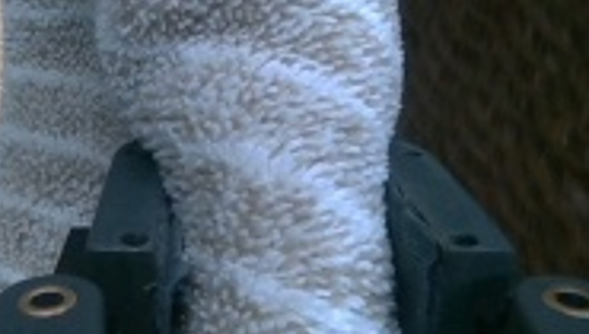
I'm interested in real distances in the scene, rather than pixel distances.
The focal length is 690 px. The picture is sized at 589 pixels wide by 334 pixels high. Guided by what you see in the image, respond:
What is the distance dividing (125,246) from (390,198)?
3.5 cm

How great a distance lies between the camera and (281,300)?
0.276ft

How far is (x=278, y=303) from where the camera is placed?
0.08 meters

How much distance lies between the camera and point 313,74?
89 mm

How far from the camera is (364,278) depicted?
8.6cm

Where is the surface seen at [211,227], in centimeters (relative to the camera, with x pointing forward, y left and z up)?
(8.8, 1.1, -0.8)

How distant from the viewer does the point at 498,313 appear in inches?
3.20

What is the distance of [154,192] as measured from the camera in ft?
0.29

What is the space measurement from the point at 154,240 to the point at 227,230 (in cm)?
1.1

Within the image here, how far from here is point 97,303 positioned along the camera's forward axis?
0.07m

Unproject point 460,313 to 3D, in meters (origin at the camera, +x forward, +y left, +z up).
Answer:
(0.081, -0.018, -0.016)

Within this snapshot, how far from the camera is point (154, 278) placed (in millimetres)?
77

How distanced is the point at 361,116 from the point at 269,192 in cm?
1.6

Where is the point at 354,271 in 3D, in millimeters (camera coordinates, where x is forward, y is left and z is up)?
(86, -7, -13)

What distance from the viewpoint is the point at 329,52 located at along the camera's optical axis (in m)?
0.09
